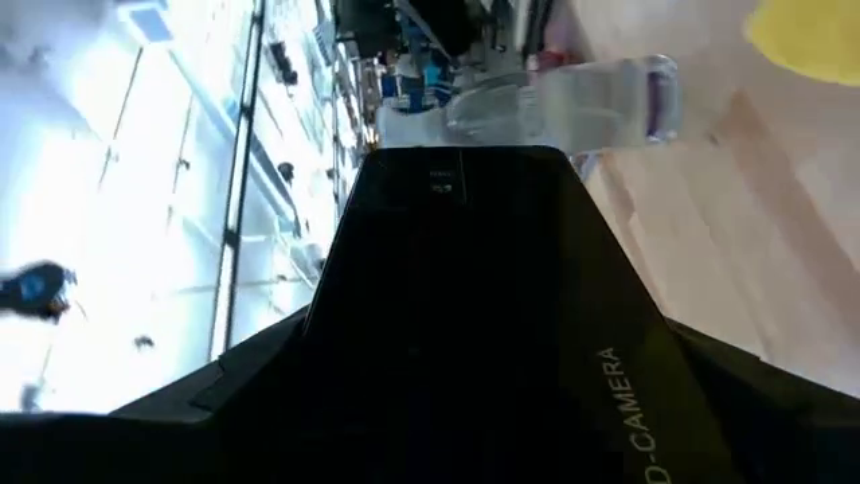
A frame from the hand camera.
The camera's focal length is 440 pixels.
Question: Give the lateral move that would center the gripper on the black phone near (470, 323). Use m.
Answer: 0.003 m left

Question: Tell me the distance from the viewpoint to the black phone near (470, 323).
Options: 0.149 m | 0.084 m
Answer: 0.084 m

